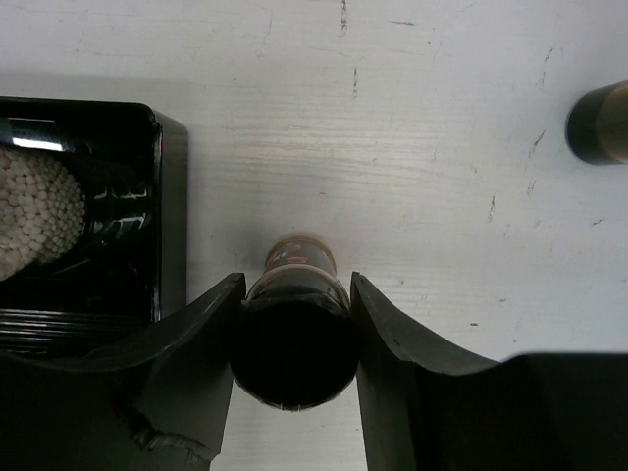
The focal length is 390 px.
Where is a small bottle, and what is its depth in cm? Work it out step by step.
Location: (599, 118)
Endpoints: (597, 89), (597, 164)
Size in pixels = 164 - 89 = 75 px
Actual size: about 3.9 cm
Distance from the camera = focal length * actual size / size in pixels = 390 * 3.9 / 75 = 20.3 cm
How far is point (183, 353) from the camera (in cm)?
7.9
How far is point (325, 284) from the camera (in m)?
0.131
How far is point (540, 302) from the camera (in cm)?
22.7
